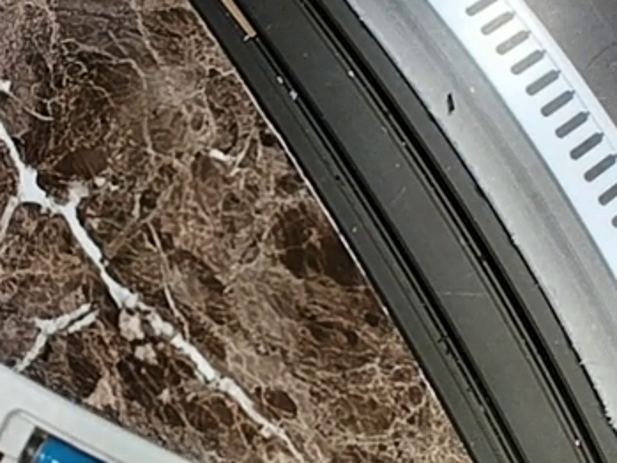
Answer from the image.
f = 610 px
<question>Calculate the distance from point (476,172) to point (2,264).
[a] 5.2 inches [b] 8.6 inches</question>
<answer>b</answer>
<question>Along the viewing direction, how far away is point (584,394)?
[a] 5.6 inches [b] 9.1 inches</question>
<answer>b</answer>
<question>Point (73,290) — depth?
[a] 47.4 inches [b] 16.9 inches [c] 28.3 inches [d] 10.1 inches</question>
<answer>d</answer>
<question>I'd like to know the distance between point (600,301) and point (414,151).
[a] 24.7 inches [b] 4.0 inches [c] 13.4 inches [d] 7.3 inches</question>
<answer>b</answer>
